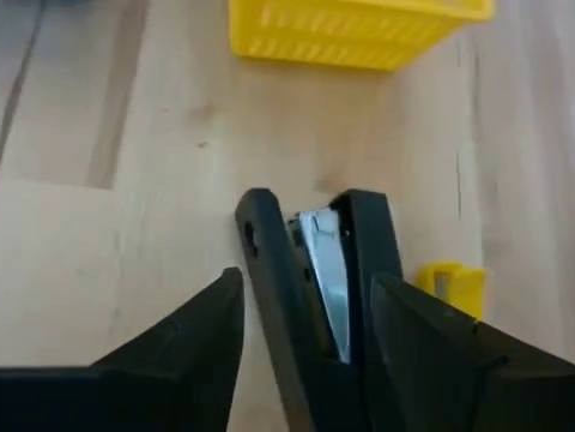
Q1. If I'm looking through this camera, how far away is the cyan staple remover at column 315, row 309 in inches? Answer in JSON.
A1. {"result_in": null}

Q2. How far is point column 294, row 105 from where the picture was taken in inches? Answer in JSON.
A2. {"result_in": 7.5}

Q3. Does the photo show a stapler? Answer in JSON.
A3. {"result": true}

